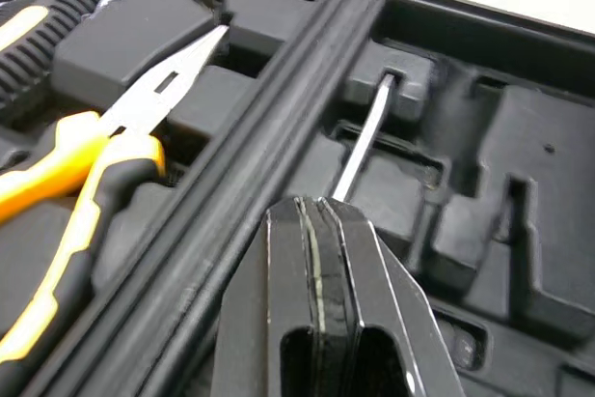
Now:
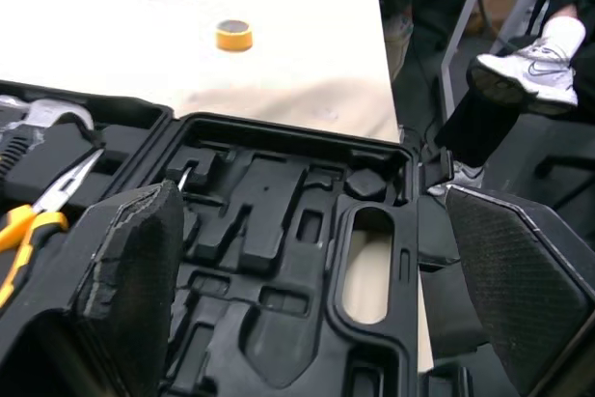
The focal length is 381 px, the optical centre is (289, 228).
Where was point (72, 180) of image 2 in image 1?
[176, 75]
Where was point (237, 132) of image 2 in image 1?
[471, 29]
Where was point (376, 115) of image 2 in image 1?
out of view
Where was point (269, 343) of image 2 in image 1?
out of view
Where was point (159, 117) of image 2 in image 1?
out of view
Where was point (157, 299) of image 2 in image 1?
on the gripper
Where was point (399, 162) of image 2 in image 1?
out of view
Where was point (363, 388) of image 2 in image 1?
out of view
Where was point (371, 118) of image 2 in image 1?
out of view
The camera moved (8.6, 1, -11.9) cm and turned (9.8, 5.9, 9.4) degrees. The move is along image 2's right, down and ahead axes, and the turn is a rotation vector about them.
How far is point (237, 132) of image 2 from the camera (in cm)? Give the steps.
In image 1: (471, 29)
Lens distortion: small
Without the rotation = (471, 29) rotated by (-9.8, -5.9, -9.4) degrees = (388, 91)
Parallax in x = 388 - 237 = 151 px
Pixels from centre = 388 - 289 = 99 px
Depth = (focal length * move right - pixels from centre * move ahead) / parallax = (381 * 8.6 - 99 * (-11.9)) / 151 = (3276.6 - (-1178.1)) / 151 = 4454.7 / 151 = 29.5 cm
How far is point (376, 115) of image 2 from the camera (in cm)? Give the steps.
In image 1: out of view, so can't triangulate
Estimated depth ~ 36.1 cm
